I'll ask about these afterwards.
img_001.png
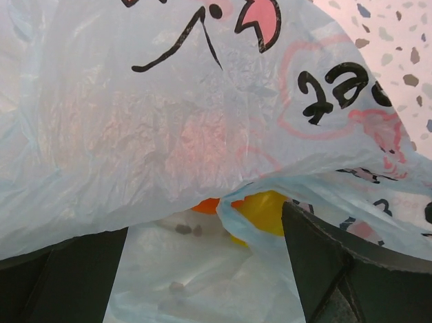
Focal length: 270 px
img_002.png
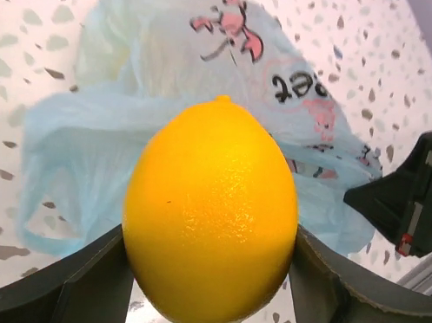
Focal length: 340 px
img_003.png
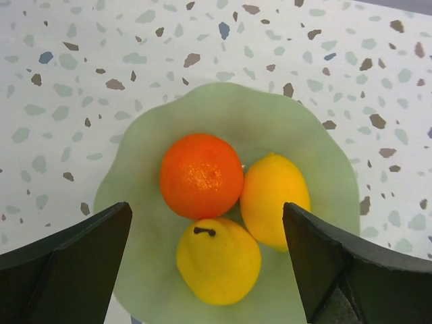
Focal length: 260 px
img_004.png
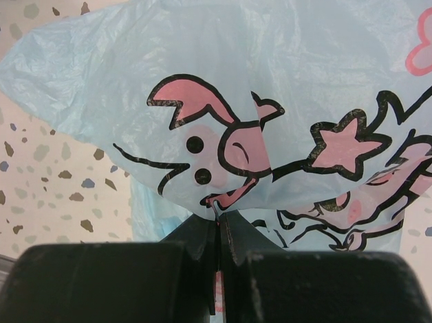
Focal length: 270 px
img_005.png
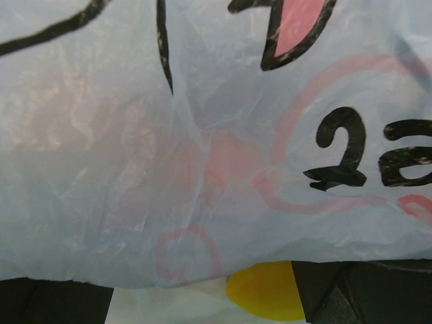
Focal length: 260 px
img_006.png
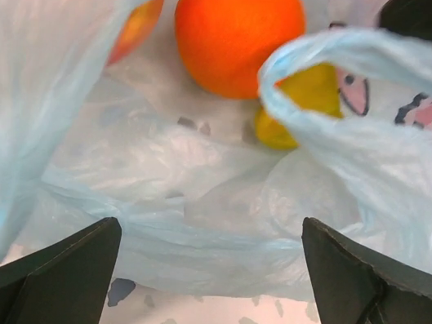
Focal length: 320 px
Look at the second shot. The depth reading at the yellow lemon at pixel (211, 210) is 10.7 cm.
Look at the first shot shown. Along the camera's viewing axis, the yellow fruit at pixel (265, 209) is 20.9 cm out.
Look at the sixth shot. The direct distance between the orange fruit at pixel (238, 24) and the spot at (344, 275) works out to 12.7 cm.
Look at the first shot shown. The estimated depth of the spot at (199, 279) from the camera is 22.8 cm.
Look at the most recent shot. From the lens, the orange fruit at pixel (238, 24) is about 16.2 cm away.
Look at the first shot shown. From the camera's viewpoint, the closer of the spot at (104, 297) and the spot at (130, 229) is the spot at (104, 297).
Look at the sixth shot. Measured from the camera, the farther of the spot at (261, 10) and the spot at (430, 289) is the spot at (261, 10).
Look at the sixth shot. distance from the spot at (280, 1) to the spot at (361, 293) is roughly 14.5 cm
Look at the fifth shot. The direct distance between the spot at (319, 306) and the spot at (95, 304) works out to 8.7 cm.
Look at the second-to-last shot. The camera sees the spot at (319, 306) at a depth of 9.6 cm.
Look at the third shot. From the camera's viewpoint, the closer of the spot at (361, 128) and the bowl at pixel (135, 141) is the bowl at pixel (135, 141).
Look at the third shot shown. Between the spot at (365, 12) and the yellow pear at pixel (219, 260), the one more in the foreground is the yellow pear at pixel (219, 260).
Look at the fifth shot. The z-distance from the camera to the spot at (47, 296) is 7.6 cm.
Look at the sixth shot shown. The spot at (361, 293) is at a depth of 8.3 cm.
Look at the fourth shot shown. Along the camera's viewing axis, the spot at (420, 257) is 26.8 cm out.
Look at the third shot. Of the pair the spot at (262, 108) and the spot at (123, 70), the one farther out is the spot at (123, 70).
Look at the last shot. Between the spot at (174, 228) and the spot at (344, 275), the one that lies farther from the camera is the spot at (174, 228).
